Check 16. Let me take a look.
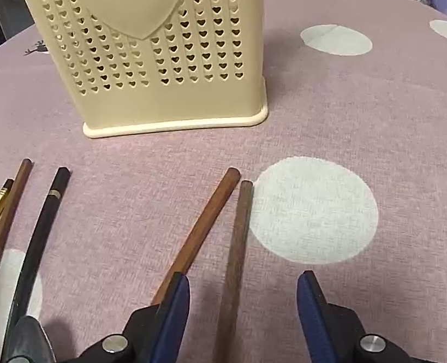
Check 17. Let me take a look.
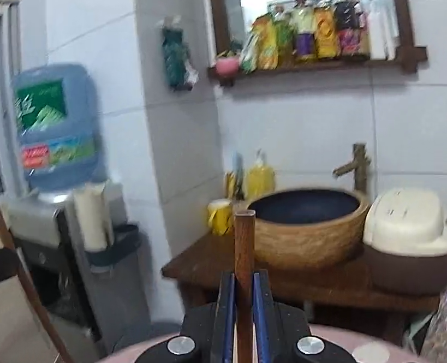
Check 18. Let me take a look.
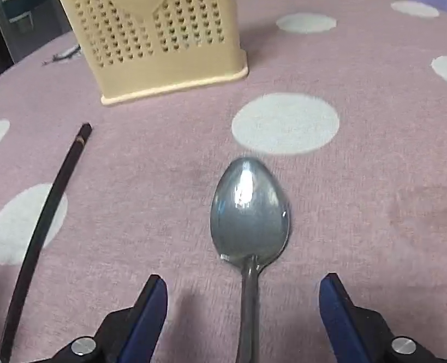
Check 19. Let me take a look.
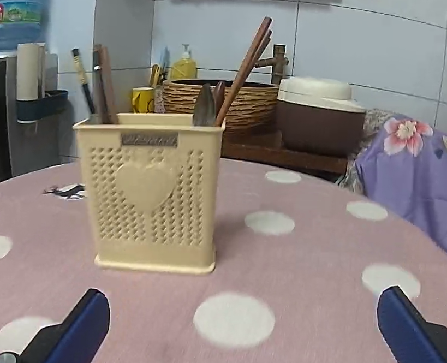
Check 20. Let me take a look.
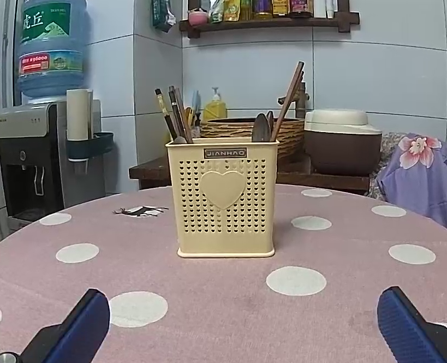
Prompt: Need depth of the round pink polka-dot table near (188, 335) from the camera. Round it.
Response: 29 centimetres

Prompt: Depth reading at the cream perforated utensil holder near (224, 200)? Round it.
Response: 43 centimetres

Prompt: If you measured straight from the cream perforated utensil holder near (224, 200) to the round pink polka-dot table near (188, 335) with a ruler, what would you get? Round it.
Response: 19 centimetres

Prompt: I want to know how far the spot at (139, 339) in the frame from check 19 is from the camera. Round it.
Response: 25 centimetres

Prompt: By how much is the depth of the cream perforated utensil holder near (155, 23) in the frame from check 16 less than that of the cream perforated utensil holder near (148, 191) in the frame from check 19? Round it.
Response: 15 centimetres

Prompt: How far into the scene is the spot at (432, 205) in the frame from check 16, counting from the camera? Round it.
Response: 16 centimetres

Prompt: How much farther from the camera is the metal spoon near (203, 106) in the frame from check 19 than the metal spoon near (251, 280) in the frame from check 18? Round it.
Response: 18 centimetres

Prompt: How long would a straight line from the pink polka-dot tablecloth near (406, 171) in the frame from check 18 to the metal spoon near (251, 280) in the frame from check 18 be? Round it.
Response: 11 centimetres

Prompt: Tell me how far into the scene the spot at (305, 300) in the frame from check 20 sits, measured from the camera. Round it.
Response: 34 centimetres

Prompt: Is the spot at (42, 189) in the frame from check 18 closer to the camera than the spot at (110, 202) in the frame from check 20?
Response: yes

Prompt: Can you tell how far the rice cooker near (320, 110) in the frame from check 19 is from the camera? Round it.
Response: 76 centimetres

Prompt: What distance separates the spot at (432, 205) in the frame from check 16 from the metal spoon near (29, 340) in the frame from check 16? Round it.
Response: 22 centimetres

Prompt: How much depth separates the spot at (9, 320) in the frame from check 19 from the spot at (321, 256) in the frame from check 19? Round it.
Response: 14 centimetres

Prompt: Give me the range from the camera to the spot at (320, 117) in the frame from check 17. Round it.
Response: 112 centimetres

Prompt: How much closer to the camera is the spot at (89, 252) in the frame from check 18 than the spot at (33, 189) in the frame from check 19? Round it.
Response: 37 centimetres

